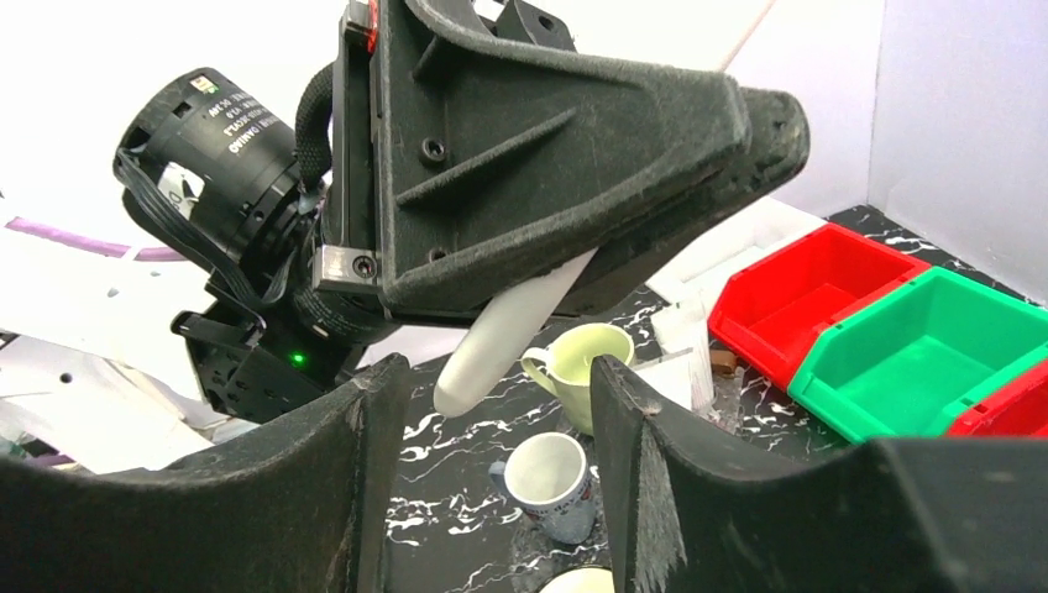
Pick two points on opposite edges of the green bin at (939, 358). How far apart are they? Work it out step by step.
Physical size ≈ 18.7 cm
Edge pixels: (827, 423), (1005, 295)
Apparent size = √((1005 - 827)² + (423 - 295)²) = 219 px
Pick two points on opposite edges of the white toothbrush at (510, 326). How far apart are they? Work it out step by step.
Physical size ≈ 1.5 cm
Edge pixels: (484, 307), (530, 341)
Apparent size = √((530 - 484)² + (341 - 307)²) = 57 px
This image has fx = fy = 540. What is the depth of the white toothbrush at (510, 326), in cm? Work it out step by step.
Distance from the camera = focal length · physical size / apparent size = 540 · 1.5 / 57 = 14.2 cm
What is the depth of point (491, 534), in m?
0.51
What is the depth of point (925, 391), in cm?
49.2
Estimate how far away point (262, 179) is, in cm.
19.2
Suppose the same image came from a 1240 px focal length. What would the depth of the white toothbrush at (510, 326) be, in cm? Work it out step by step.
Distance from the camera = focal length · physical size / apparent size = 1240 · 1.5 / 57 = 32.6 cm
